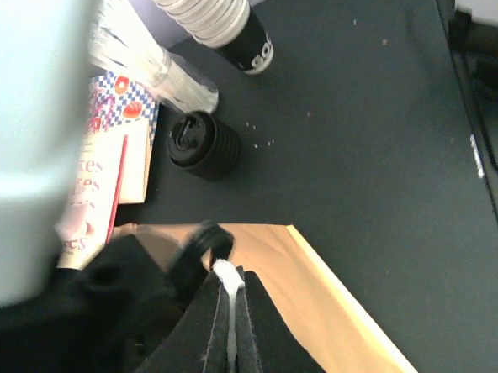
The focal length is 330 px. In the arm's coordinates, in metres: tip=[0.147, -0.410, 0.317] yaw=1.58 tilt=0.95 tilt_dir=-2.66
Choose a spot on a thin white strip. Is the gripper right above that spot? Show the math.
Thin white strip: at (228, 283)
Going straight down, the gripper lands at: (393, 296)
Gap right in the picture: about 0.008 m (measured parallel to the ground, though from here the point appears left of the landing spot)
Gap up in the picture: about 0.000 m
Picture right, in the arm's axes = (cos(yaw), sin(yaw)) = (cos(1.58), sin(1.58)) = (-0.009, 1.000)
Picture up, in the arm's axes = (-sin(yaw), cos(yaw)) = (-1.000, -0.009)
Move = gap right * picture right + gap up * picture up = 0.008 * (-0.009, 1.000) + 0.000 * (-1.000, -0.009) = (0.000, 0.008) m
New position = tip + move = (0.147, -0.410) + (0.000, 0.008) = (0.147, -0.402) m
Distance to move = sqrt(0.000^2 + 0.008^2) = 0.008 m
Lined up (within 0.02 m)? 0.008 < 0.02, so yes
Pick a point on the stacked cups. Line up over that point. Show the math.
Stacked cups: at (200, 4)
Going straight down, the gripper lands at: (393, 296)
Gap right in the picture: about -0.135 m
Gap up in the picture: about 0.318 m
Picture right, in the arm's axes = (cos(yaw), sin(yaw)) = (cos(1.58), sin(1.58)) = (-0.009, 1.000)
Picture up, in the arm's axes = (-sin(yaw), cos(yaw)) = (-1.000, -0.009)
Move = gap right * picture right + gap up * picture up = -0.135 * (-0.009, 1.000) + 0.318 * (-1.000, -0.009) = (-0.317, -0.138) m
New position = tip + move = (0.147, -0.410) + (-0.317, -0.138) = (-0.170, -0.548) m
Distance to move = sqrt((-0.317)^2 + (-0.138)^2) = 0.346 m
Already lined up (within 0.02 m)? 0.346 >= 0.02, so no
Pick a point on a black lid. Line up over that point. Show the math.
Black lid: at (203, 142)
Going straight down, the gripper lands at: (393, 296)
Gap right in the picture: about -0.191 m
Gap up in the picture: about 0.190 m
Picture right, in the arm's axes = (cos(yaw), sin(yaw)) = (cos(1.58), sin(1.58)) = (-0.009, 1.000)
Picture up, in the arm's axes = (-sin(yaw), cos(yaw)) = (-1.000, -0.009)
Move = gap right * picture right + gap up * picture up = -0.191 * (-0.009, 1.000) + 0.190 * (-1.000, -0.009) = (-0.188, -0.193) m
New position = tip + move = (0.147, -0.410) + (-0.188, -0.193) = (-0.041, -0.603) m
Distance to move = sqrt((-0.188)^2 + (-0.193)^2) = 0.269 m
Already lined up (within 0.02 m)? 0.269 >= 0.02, so no
